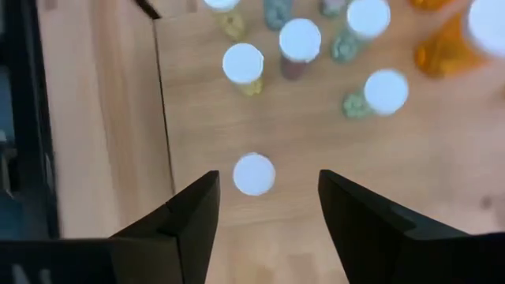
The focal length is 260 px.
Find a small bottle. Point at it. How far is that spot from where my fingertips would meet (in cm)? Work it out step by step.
Where the fingertips would meet: pixel (275, 184), depth ~ 10.9 cm
Small bottle: pixel (301, 34), depth ~ 16.3 cm
Ahead = object depth - fingertip depth = 16.3 - 10.9 = 5.4 cm
Right of the fingertips ~ 2.2 cm
Down from the fingertips ~ -8.6 cm
Distance = sqrt(ahead**2 + right**2 + down**2) = sqrt(5.4**2 + 2.2**2 + (-8.6)**2) = 10.4 cm
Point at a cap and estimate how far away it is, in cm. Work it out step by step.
Position in the image: (255, 170)
Opposite edges: (239, 159), (269, 190)
Size in pixels = sqrt((269 - 239)**2 + (190 - 159)**2) = 43 px
Real size ~ 2.7 cm
Depth = focal length * real size / size in pixels = 260 * 2.7 / 43 = 16.3 cm
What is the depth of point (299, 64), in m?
0.175
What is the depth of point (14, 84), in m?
0.288
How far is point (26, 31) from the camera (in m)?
0.296
